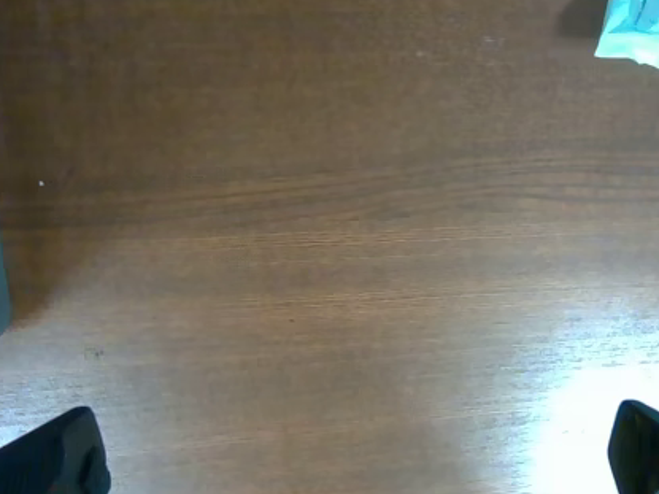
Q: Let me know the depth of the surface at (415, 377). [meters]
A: 0.405m.
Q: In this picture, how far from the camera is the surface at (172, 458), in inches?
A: 16.1in.
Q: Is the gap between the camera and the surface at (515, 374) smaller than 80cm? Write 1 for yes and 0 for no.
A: 1
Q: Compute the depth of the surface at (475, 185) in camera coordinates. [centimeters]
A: 38.0cm.
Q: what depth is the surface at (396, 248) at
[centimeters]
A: 38.6cm.
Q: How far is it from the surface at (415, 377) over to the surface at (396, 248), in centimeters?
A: 10.5cm.
